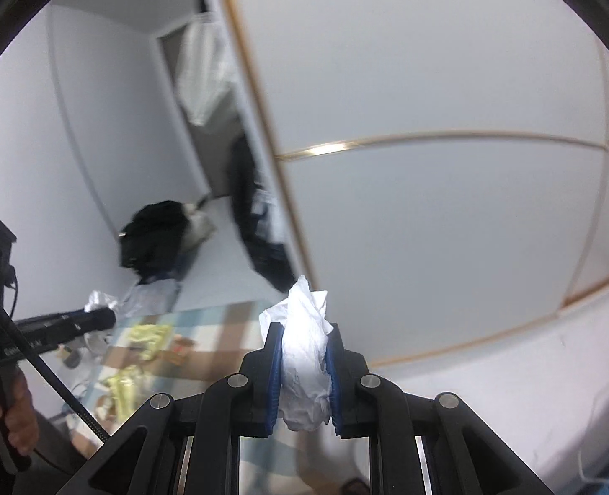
<question>So is the point at [155, 229] further from the camera than 0.8 m, would you say? Return a boolean.</question>
<answer>True</answer>
<question>I'm trying to figure out if the point at [236, 281] or the point at [184, 141] is closer to the camera. Which?</question>
<answer>The point at [236, 281].</answer>
<question>Next: the point at [519, 283] or the point at [465, 366], which is closer to the camera?</question>
<answer>The point at [519, 283].</answer>
<question>As seen in the photo, which lies farther from the camera: the point at [220, 151] or the point at [482, 122]?</question>
<answer>The point at [220, 151].</answer>
<question>Could you tell me how far apart the point at [519, 283] and the point at [236, 281] really are?</question>
<answer>1.23 m.</answer>
